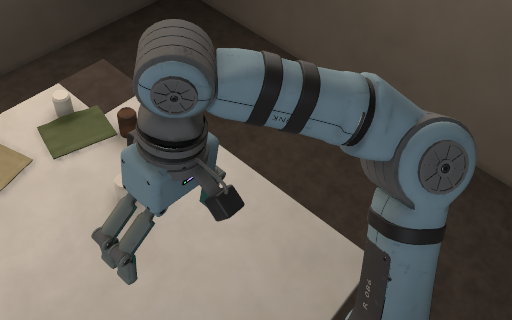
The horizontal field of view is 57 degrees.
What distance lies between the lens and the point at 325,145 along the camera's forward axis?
2407 mm

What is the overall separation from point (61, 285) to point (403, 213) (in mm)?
850

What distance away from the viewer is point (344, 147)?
0.434 meters

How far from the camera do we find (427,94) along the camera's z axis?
238.6 cm

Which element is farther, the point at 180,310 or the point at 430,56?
the point at 430,56

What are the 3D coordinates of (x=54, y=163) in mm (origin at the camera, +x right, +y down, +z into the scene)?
(-529, 9, 1230)

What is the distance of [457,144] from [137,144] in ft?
0.919

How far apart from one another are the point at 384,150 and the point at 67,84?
123.9 centimetres

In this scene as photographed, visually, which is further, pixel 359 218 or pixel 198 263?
pixel 359 218

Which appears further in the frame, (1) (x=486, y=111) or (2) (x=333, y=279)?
(1) (x=486, y=111)

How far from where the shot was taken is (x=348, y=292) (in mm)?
1093

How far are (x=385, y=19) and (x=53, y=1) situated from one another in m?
1.709

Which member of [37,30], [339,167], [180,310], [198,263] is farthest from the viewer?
[37,30]

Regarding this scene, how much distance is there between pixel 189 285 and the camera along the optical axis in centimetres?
106.0

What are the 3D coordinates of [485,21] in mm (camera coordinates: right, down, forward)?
(980, -592, 2001)

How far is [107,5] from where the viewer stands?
9.018ft

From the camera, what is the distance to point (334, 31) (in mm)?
2545

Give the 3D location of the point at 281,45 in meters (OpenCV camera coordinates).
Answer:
(0.156, -0.700, 2.862)

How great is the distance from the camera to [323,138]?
1.352 feet

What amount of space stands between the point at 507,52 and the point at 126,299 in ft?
6.074

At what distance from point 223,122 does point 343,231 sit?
32.72 inches

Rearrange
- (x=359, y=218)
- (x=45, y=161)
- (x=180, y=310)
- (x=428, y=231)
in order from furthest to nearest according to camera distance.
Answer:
(x=359, y=218) > (x=45, y=161) > (x=180, y=310) > (x=428, y=231)

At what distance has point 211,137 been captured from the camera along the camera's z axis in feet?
1.464
